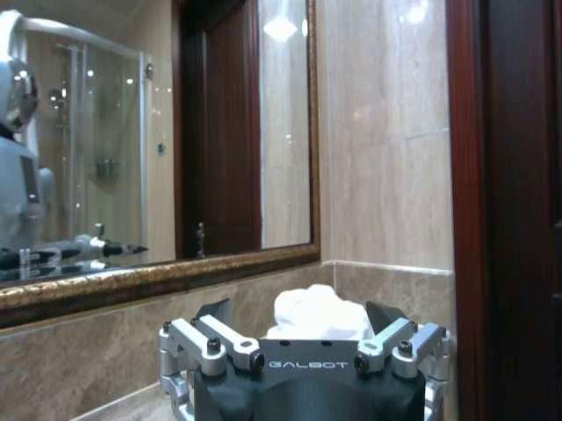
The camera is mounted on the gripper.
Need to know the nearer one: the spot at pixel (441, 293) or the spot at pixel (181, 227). spot at pixel (441, 293)
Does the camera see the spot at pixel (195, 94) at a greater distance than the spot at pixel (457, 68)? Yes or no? Yes
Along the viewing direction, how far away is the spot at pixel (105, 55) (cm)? 204.7
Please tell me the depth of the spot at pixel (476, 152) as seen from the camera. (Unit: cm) 71.4
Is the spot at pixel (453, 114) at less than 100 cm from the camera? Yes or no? Yes
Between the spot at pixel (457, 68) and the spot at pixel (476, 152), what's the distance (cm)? 17.4
